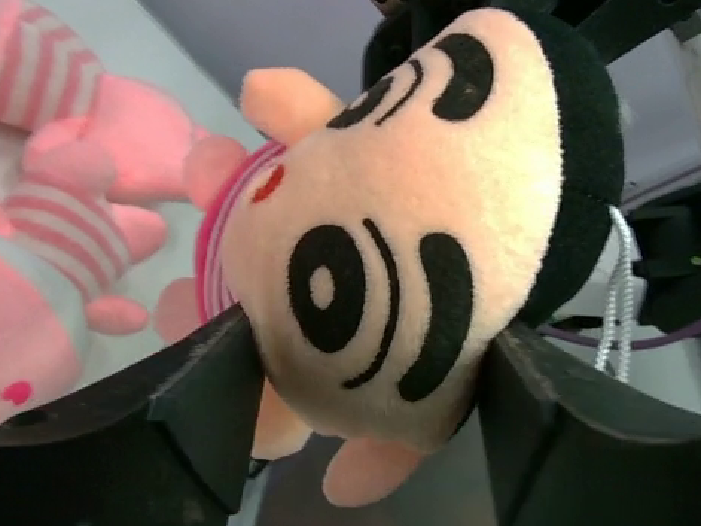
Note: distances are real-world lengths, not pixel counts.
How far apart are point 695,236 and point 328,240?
0.37 metres

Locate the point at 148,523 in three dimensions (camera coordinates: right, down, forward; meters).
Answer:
(-0.027, 0.034, 0.080)

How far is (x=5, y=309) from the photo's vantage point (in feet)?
1.00

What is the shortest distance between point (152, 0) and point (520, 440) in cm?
68.0

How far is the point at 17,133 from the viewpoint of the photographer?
1.424 feet

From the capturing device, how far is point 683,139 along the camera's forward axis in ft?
2.30

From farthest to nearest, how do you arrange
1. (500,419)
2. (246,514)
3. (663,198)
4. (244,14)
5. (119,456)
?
(244,14) → (246,514) → (663,198) → (500,419) → (119,456)

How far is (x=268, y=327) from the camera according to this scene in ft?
0.42

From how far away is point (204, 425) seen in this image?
0.10m

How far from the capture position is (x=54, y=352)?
0.33 meters

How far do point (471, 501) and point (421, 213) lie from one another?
0.68 meters

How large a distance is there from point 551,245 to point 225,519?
0.08 m

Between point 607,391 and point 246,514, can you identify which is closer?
point 607,391

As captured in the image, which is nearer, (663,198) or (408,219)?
(408,219)

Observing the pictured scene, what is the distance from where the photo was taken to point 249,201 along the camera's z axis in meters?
0.13

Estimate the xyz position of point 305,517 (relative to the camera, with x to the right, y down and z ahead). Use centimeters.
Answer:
(-3.7, 21.7, 50.8)

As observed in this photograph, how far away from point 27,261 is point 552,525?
0.33 m

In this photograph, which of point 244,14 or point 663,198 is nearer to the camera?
point 663,198

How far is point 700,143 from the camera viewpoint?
32.0 cm

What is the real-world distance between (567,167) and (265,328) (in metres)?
0.07

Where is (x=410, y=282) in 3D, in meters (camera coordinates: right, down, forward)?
(0.011, 0.004, 0.111)

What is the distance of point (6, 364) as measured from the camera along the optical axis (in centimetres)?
30.4

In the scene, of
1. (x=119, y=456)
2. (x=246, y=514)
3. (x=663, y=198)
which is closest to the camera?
(x=119, y=456)
